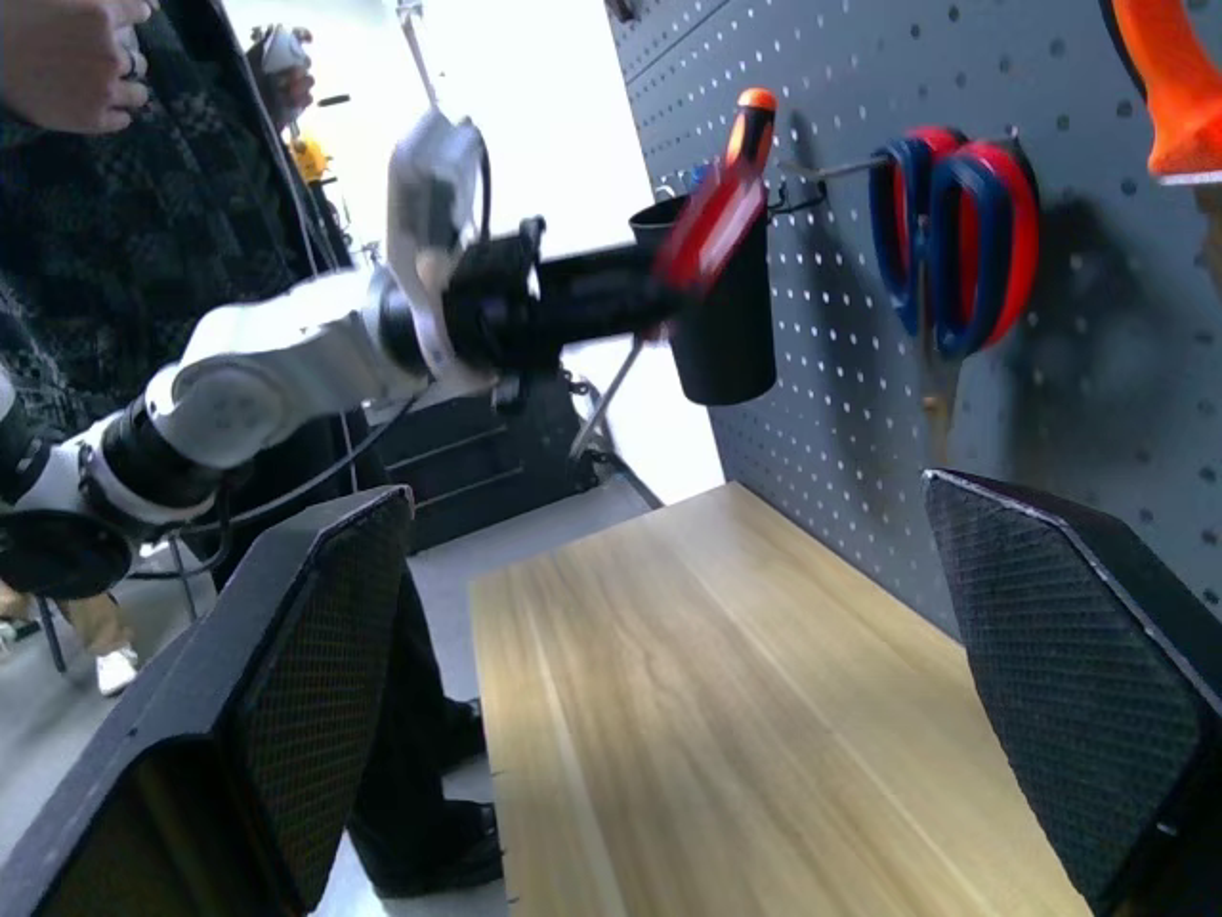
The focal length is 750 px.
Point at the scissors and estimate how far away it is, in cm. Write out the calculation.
Location: (951, 201)
Edge pixels: (890, 296), (1028, 296)
Span in pixels = 1028 − 890 = 138 px
Real span ≈ 5.3 cm
Depth = focal length × real span ÷ span in pixels = 750 × 5.3 ÷ 138 = 28.8 cm
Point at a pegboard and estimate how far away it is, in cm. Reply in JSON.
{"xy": [1093, 405], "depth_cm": 28.5}
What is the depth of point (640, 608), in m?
0.59
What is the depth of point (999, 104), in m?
0.28
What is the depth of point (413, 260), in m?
0.30
